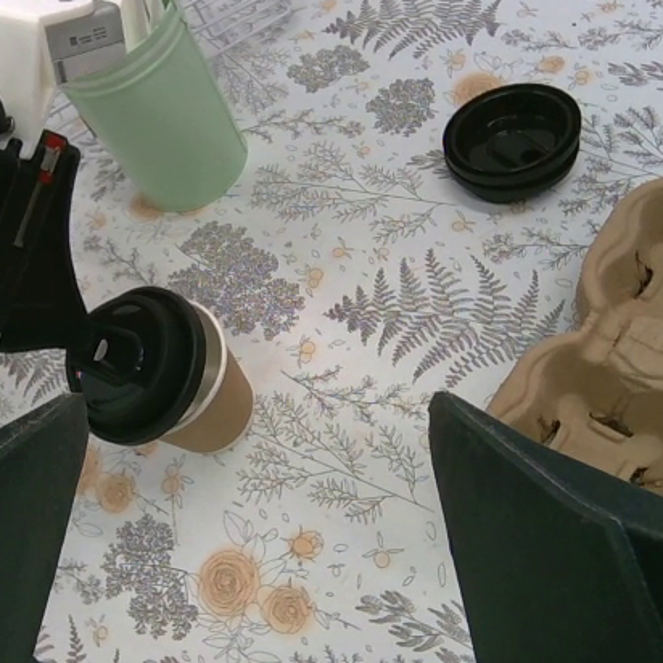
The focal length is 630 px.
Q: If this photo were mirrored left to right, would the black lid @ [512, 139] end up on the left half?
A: yes
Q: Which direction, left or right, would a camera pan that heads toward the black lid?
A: right
